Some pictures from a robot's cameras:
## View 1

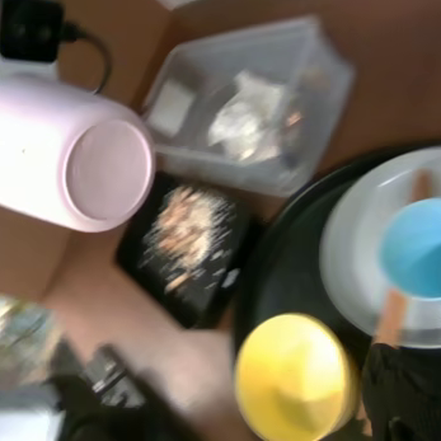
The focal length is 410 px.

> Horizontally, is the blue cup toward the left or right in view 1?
right
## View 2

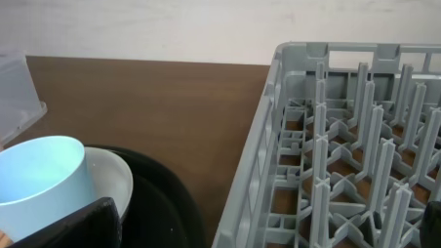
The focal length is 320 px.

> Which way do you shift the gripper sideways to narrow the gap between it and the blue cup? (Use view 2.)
left
